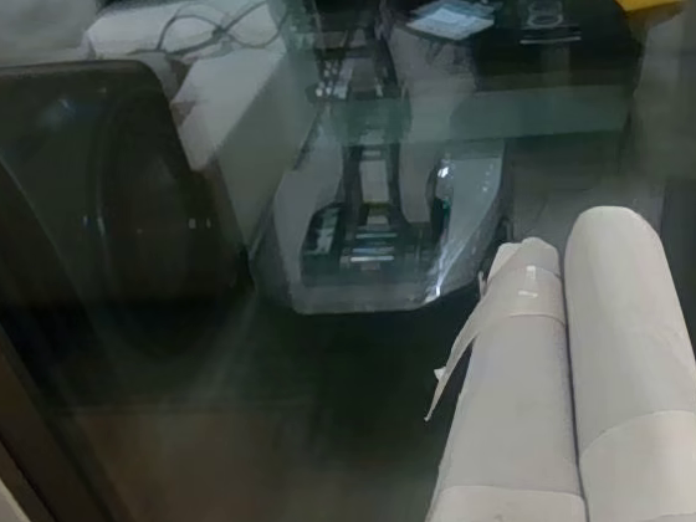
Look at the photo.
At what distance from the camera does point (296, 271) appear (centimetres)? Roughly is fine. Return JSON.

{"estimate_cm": 88}

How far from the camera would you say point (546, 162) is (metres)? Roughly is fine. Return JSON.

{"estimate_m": 0.75}

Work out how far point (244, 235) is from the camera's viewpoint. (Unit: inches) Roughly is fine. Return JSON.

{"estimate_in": 34}

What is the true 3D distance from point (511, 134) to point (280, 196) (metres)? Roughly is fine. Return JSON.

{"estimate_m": 0.24}

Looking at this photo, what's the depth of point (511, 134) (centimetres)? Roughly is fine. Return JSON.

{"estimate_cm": 74}

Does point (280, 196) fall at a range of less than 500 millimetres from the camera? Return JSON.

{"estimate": false}

